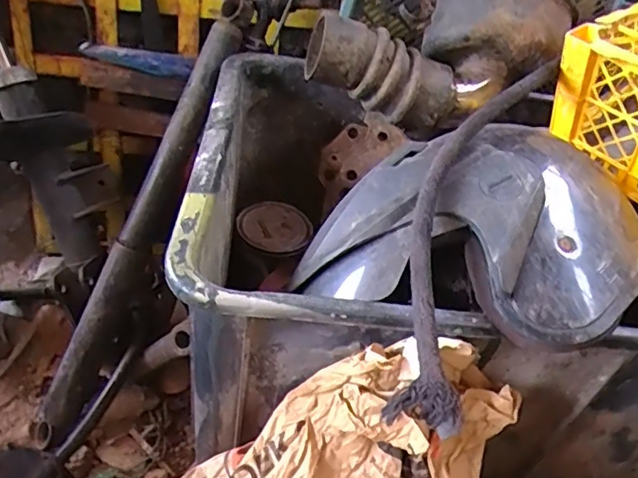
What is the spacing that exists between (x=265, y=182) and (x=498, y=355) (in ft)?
1.413

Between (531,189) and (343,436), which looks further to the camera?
(343,436)

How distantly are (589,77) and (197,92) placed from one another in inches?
16.31

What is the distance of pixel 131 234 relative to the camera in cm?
70.1

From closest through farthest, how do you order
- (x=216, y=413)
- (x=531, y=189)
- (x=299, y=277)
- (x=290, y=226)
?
(x=531, y=189)
(x=299, y=277)
(x=216, y=413)
(x=290, y=226)

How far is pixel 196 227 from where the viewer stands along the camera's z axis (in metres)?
0.440

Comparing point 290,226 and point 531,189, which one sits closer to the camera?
point 531,189

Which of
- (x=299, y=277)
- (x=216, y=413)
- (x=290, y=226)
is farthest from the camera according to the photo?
(x=290, y=226)

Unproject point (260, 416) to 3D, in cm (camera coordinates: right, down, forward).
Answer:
(-5.5, 16.6, 53.1)

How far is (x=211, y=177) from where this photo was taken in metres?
0.488

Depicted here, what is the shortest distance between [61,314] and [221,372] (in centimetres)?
43.1

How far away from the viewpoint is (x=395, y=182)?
1.522 ft

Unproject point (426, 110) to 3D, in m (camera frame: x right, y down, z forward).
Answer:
(0.118, -0.141, 0.618)

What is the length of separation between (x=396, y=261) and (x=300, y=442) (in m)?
0.177

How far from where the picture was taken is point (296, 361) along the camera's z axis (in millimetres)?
473

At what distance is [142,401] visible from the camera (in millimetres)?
734

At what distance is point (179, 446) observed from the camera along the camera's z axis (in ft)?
2.405

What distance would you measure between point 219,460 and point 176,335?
0.211 meters

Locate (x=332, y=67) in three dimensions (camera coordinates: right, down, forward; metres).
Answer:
(0.014, -0.172, 0.569)

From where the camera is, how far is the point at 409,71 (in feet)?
1.950

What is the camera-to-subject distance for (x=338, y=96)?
2.342 feet

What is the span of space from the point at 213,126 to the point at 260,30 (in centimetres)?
21.5

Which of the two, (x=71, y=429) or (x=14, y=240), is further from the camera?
(x=14, y=240)
